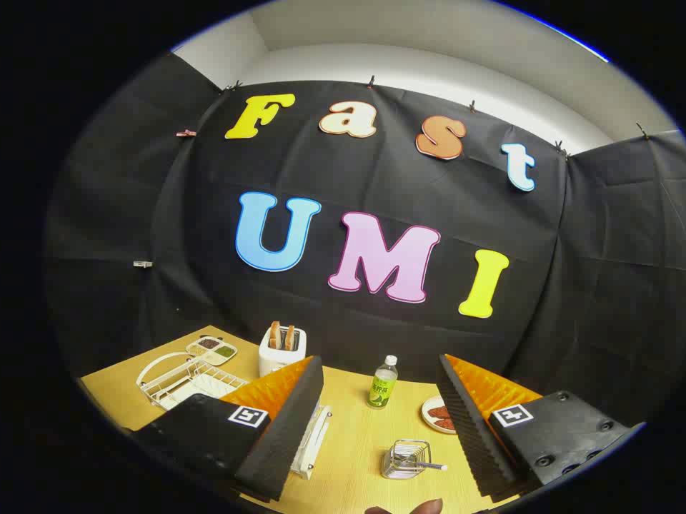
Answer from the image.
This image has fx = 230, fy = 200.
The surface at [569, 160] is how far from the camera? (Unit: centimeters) ~71.1 cm
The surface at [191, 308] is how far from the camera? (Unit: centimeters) ~90.9 cm
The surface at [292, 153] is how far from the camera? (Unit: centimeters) ~86.2 cm
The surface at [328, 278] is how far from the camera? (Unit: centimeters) ~84.4 cm
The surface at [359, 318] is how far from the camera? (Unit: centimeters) ~83.4 cm
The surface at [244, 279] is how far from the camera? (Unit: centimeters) ~87.5 cm
